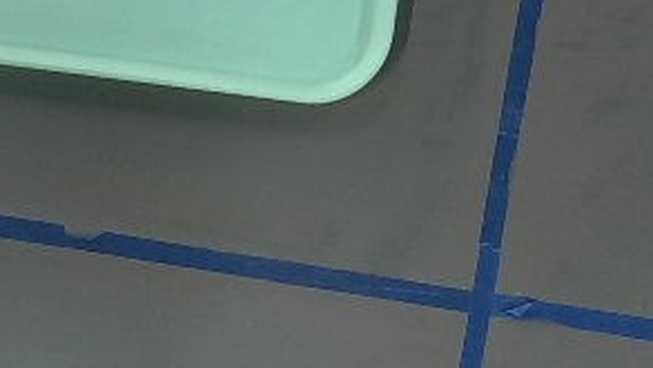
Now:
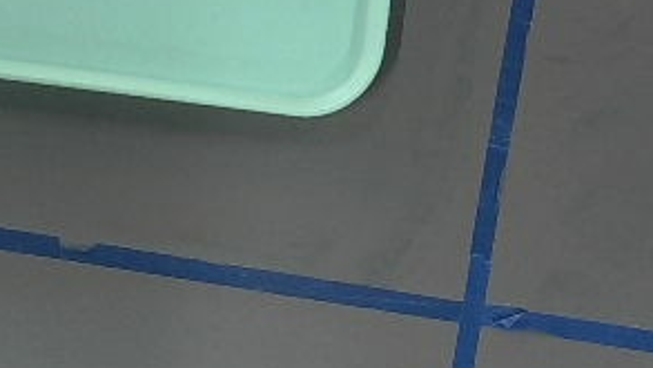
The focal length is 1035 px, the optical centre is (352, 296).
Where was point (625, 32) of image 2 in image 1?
[637, 18]
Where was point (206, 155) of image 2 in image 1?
[212, 142]
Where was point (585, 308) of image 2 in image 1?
[595, 298]
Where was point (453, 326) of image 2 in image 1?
[461, 316]
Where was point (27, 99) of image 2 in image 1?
[32, 85]
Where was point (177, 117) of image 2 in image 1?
[183, 104]
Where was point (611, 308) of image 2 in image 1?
[622, 298]
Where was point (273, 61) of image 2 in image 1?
[280, 47]
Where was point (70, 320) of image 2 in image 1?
[75, 309]
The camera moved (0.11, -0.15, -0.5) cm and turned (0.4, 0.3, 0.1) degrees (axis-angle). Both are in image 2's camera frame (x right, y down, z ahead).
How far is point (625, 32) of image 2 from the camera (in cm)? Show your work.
In image 1: (637, 18)
Lens distortion: small
With the camera's turn undone = (637, 18) rotated by (-0.4, -0.3, -0.1) degrees = (630, 26)
Parallax in y = 26 - 32 = -6 px, too small to triangulate
Estimated depth ≈ 46.5 cm
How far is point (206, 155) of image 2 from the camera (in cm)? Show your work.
In image 1: (212, 142)
Lens distortion: small
With the camera's turn undone = (212, 142) rotated by (-0.4, -0.3, -0.1) degrees = (206, 150)
Parallax in y = 150 - 155 = -5 px, too small to triangulate
Estimated depth ≈ 46.4 cm
